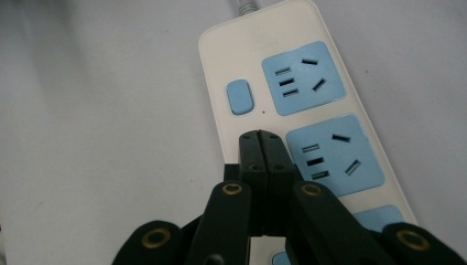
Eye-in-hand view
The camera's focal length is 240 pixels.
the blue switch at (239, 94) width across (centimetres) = 1.1
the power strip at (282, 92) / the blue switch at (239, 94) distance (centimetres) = 2.2
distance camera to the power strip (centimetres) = 12.0
